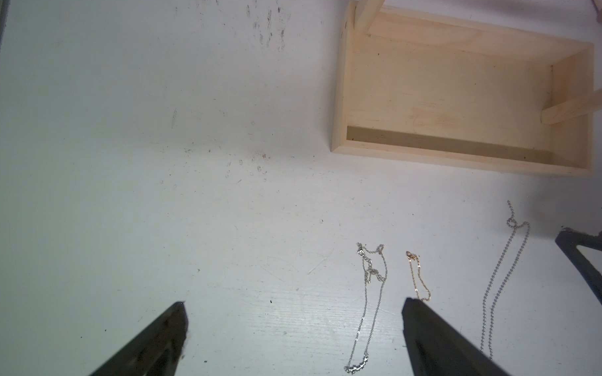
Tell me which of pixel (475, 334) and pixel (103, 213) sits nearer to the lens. Pixel (103, 213)
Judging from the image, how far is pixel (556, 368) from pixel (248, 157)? About 17.9 in
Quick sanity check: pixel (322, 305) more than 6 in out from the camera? Yes
